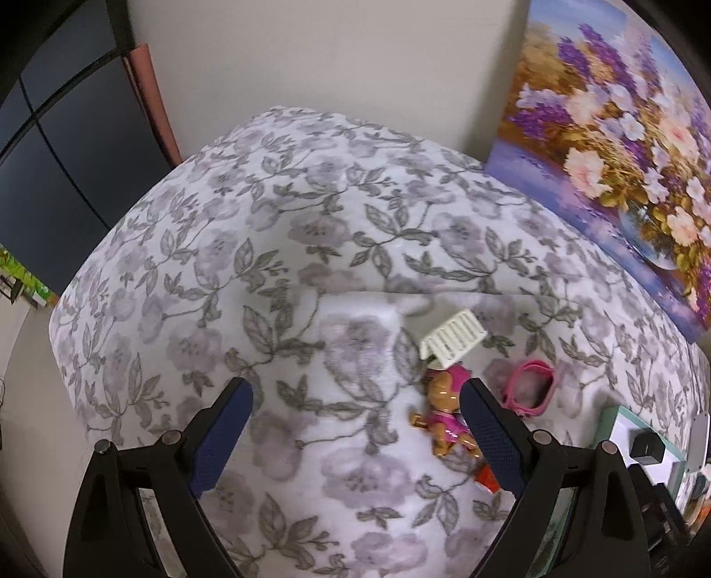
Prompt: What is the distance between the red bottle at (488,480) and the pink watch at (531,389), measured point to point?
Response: About 4.1 in apart.

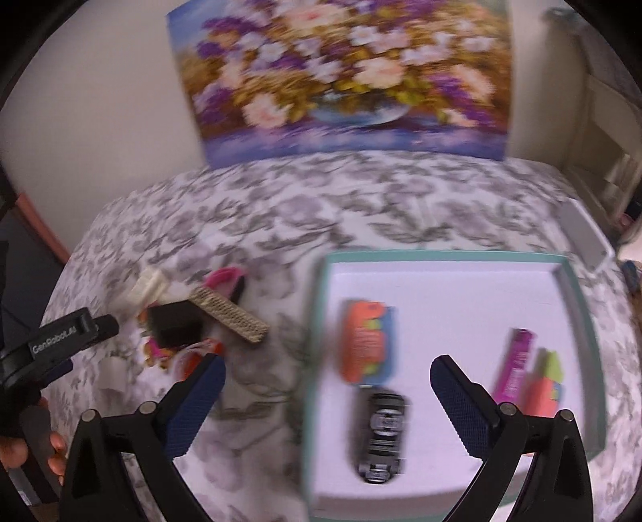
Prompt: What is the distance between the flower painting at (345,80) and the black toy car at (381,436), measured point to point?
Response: About 17.8 in apart.

